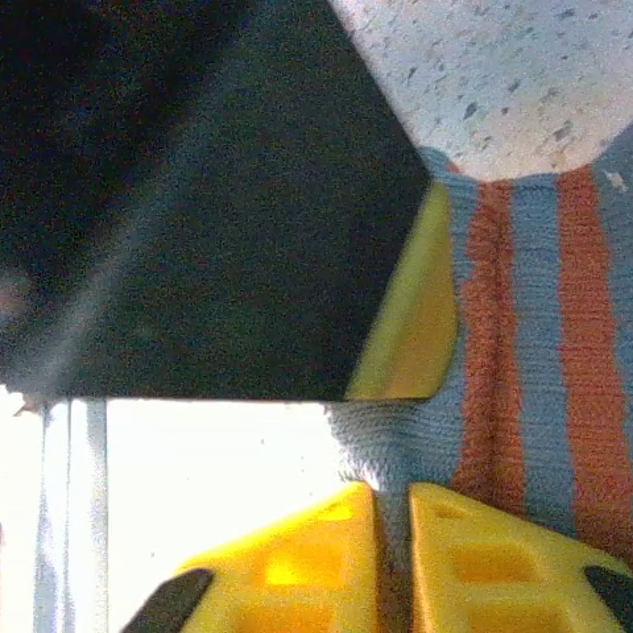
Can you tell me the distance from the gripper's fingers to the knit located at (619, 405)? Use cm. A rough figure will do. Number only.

4

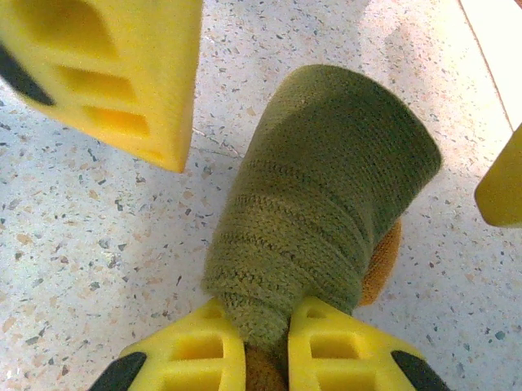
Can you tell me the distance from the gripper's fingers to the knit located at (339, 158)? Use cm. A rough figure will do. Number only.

5

